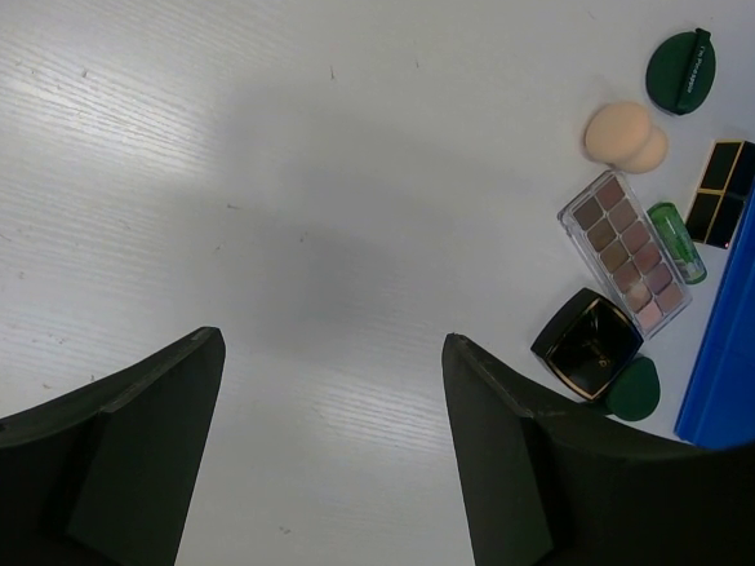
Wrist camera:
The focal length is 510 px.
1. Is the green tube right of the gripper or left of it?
right
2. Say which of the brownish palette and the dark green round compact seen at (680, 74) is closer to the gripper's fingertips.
the brownish palette
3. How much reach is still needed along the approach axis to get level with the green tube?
184 mm
